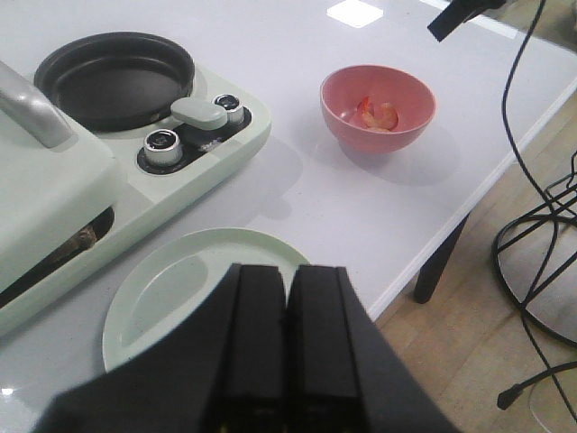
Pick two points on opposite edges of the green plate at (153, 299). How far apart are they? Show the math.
Real size ≈ 16.5 cm
Edges: (104, 320), (286, 243)
Size in the image = √((286 − 104)² + (320 − 243)²) = 198 px
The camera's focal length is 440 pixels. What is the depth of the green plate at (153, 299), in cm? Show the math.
Depth = focal length × real size ÷ size in the image = 440 × 16.5 ÷ 198 = 36.7 cm
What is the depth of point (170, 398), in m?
0.064
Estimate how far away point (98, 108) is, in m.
0.475
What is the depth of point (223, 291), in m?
0.099
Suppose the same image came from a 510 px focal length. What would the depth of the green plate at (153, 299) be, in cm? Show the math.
Depth = focal length × real size ÷ size in the image = 510 × 16.5 ÷ 198 = 42.5 cm
